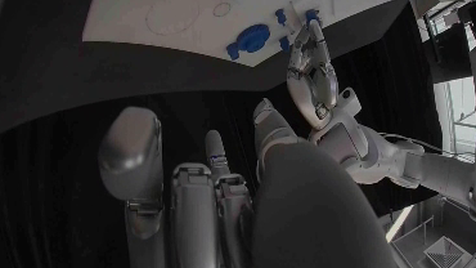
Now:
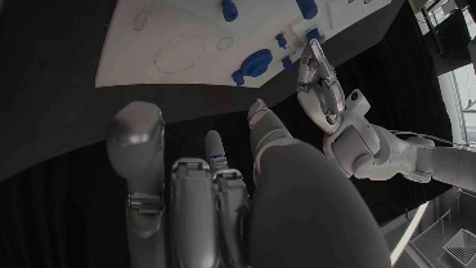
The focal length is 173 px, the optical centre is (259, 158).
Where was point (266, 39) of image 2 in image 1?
[266, 13]
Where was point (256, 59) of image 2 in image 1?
[253, 34]
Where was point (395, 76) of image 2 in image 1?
[391, 78]
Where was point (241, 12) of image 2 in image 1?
out of view
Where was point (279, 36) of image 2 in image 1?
[279, 12]
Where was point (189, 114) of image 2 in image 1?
[180, 85]
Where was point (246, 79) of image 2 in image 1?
[241, 54]
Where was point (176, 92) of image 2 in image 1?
[167, 58]
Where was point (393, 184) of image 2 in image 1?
[379, 188]
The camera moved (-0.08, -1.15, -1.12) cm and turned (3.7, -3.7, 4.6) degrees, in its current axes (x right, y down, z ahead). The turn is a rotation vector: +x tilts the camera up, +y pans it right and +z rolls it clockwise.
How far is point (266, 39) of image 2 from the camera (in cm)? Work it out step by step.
Same point in image 1: (266, 13)
Lens distortion: too large to triangulate
Depth by eye ≈ 25.3 cm
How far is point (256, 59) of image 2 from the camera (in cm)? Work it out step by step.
Same point in image 1: (253, 34)
Lens distortion: too large to triangulate
Depth by eye ≈ 27.8 cm
